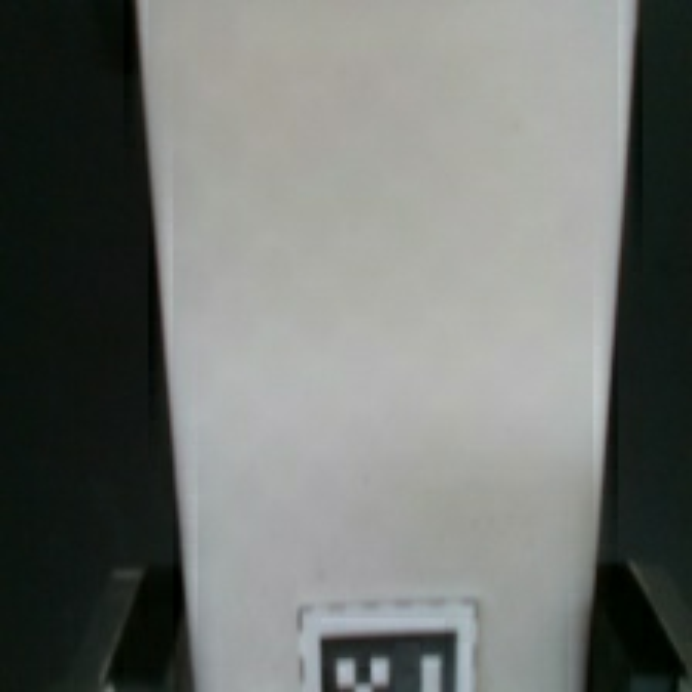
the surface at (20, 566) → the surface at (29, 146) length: 12.1 cm.
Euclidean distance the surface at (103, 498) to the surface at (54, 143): 9.8 cm.
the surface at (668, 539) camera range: 26.8 cm.
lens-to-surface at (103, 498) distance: 24.4 cm.
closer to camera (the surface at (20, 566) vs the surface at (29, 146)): The surface at (29, 146).
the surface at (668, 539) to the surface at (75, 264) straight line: 31.4 cm.
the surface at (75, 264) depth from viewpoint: 22.4 cm.
